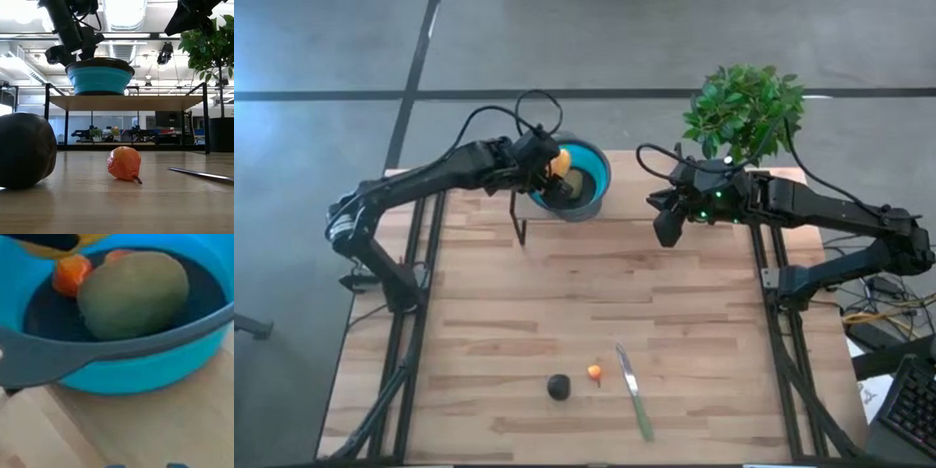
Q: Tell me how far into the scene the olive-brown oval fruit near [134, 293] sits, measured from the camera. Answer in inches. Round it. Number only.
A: 12
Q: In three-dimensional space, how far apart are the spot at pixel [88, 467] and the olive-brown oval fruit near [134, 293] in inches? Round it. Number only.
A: 8
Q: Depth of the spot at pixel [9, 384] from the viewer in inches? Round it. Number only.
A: 9
